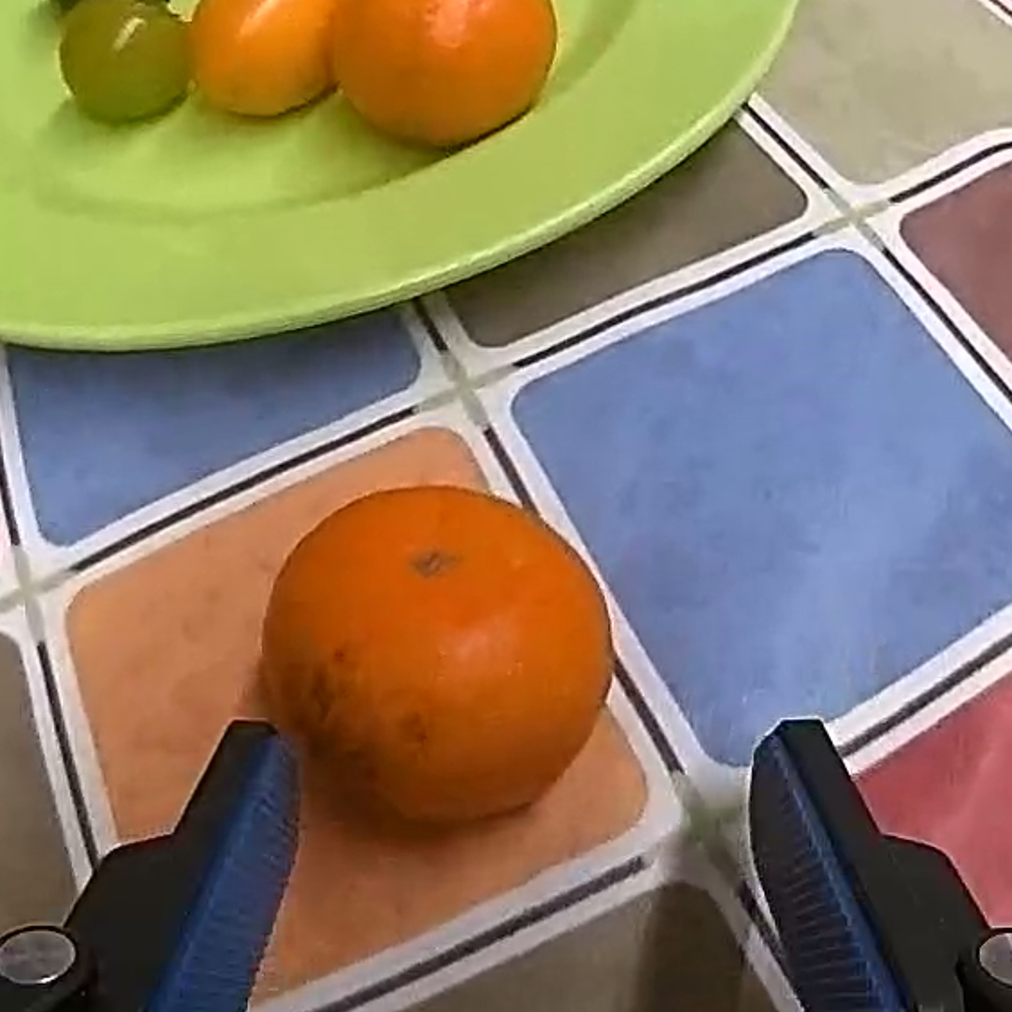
Of the green tomato at 124,49 or the larger orange at 433,648, which one would someone be wrong to call the one on the right in this photo?
Options: the green tomato | the larger orange
the green tomato
To move the view from the larger orange at 433,648 over to the green tomato at 124,49, should the camera pan right or left?
Options: right | left
left
Consider two claims. First: the green tomato at 124,49 is farther from the lens than the larger orange at 433,648. Second: the larger orange at 433,648 is farther from the lens than the green tomato at 124,49. Which one is wrong, the first claim or the second claim?
Options: the second claim | the first claim
the second claim
Suppose a sound pulse were emitted from the camera. Which would it hit sooner, the green tomato at 124,49 or the larger orange at 433,648?
Options: the larger orange | the green tomato
the larger orange
